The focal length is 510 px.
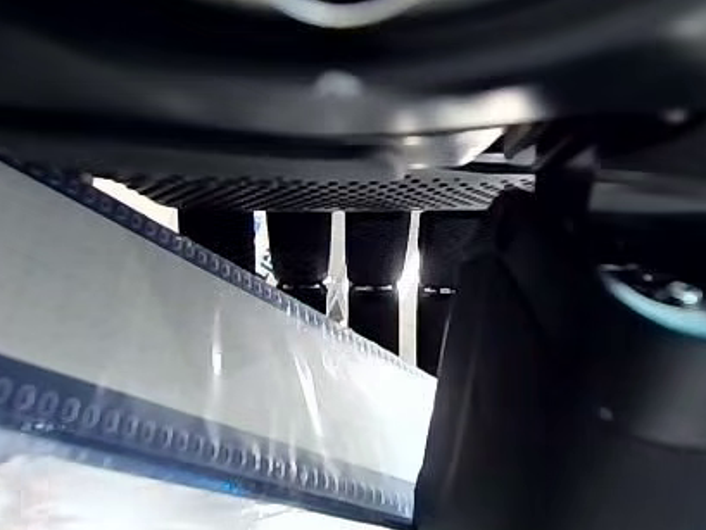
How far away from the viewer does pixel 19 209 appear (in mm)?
64

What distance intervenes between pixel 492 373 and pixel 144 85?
4.8 cm

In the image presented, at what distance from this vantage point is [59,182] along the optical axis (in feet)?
0.230

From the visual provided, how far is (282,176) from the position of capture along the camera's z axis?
63 mm

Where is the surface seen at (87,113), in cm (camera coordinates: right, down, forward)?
(-2.6, -1.5, 5.1)

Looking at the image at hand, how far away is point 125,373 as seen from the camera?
0.064m

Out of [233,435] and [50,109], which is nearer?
[50,109]

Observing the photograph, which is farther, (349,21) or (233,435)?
(233,435)

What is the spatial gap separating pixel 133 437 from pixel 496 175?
0.069 m

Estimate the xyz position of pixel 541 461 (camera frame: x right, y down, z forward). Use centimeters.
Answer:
(2.0, 2.1, 5.3)

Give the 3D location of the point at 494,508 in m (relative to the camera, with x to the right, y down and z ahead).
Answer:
(0.017, 0.029, 0.060)

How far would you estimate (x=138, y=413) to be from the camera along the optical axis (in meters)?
0.063

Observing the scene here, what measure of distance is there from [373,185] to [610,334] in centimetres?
5.5

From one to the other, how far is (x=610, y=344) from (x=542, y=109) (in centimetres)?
2.3

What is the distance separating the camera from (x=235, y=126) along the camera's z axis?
0.052 m

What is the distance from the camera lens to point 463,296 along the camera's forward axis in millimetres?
68

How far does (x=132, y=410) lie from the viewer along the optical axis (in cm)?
6.2

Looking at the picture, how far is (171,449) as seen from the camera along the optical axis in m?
0.064

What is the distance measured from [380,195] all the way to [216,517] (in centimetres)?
6.2

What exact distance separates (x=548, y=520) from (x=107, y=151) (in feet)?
0.199

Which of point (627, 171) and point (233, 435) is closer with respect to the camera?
point (627, 171)
